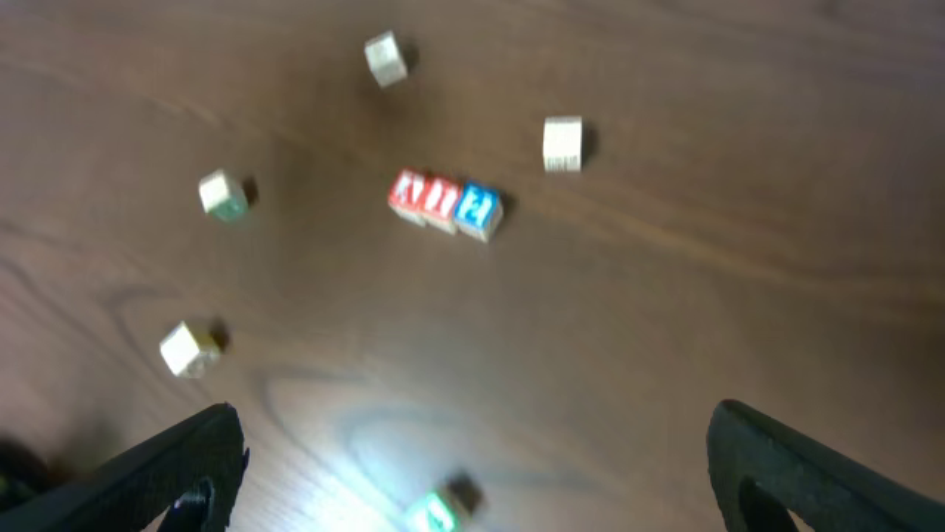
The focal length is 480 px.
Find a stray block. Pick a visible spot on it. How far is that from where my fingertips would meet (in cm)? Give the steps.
Where the fingertips would meet: pixel (467, 440), depth ≈ 9.5 cm
Stray block: pixel (192, 349), depth ≈ 41.3 cm
Forward = object depth - fingertip depth = 41.3 - 9.5 = 31.8 cm
Right of the fingertips ≈ -23.8 cm
Down from the fingertips ≈ 3.9 cm
Distance = √(forward² + right² + down²) = √(31.8² + (-23.8)² + 3.9²) = 39.9 cm
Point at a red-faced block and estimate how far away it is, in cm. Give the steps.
Location: (408, 191)
Edges: (406, 218), (410, 169)
Size in the image = √((410 - 406)² + (218 - 169)²) = 49 px
True size ≈ 4.2 cm
Depth = focal length · true size / size in the image = 480 · 4.2 / 49 = 41.1 cm
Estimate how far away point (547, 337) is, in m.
0.376
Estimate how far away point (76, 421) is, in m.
0.454
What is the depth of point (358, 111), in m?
0.485
